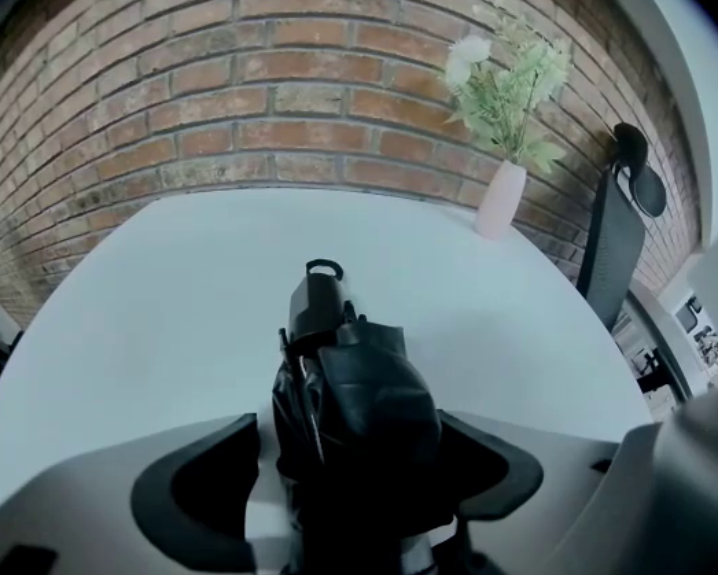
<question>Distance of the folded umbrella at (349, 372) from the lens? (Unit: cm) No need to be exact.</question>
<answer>It's roughly 8 cm from the lens.</answer>
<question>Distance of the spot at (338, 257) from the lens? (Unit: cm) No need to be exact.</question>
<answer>It's roughly 22 cm from the lens.</answer>
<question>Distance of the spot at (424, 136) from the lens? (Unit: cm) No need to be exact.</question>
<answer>It's roughly 33 cm from the lens.</answer>
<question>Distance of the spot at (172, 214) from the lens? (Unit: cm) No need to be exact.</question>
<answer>It's roughly 27 cm from the lens.</answer>
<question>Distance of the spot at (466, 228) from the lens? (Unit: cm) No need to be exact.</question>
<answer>It's roughly 33 cm from the lens.</answer>
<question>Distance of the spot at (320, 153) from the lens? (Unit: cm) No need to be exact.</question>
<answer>It's roughly 34 cm from the lens.</answer>
